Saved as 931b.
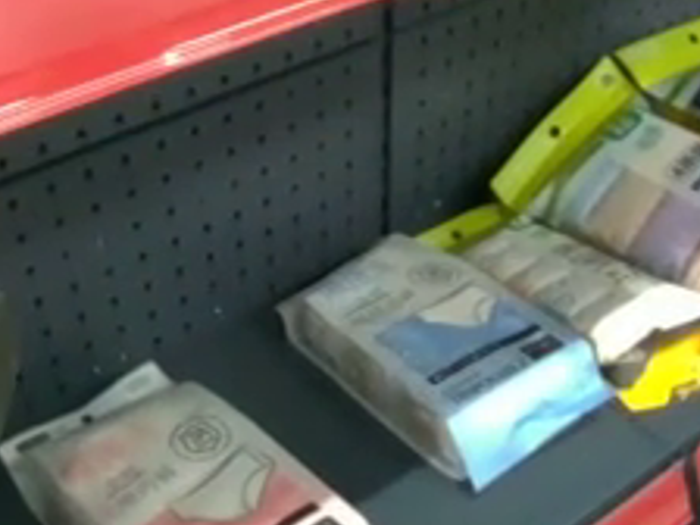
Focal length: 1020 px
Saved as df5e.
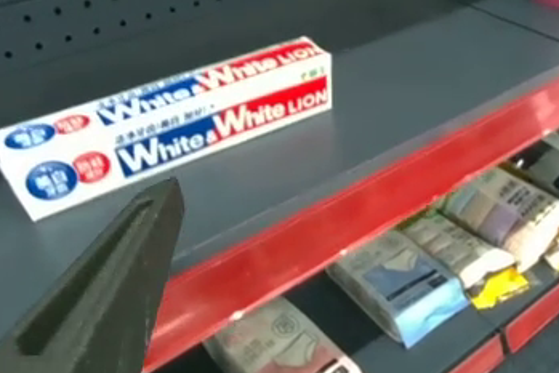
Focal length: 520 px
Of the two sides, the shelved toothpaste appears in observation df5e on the left.
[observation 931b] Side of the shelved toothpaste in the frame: right.
